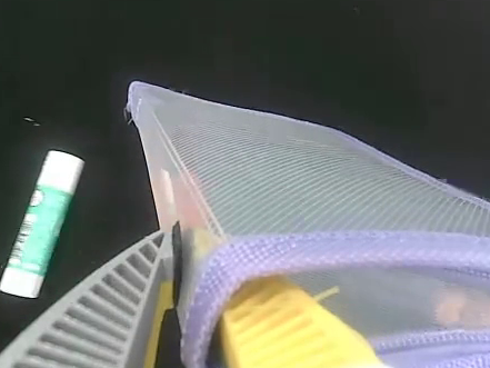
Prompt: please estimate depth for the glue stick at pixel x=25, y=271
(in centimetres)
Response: 28.5

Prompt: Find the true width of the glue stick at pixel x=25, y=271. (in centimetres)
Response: 2.1

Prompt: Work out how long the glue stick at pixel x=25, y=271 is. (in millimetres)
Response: 84

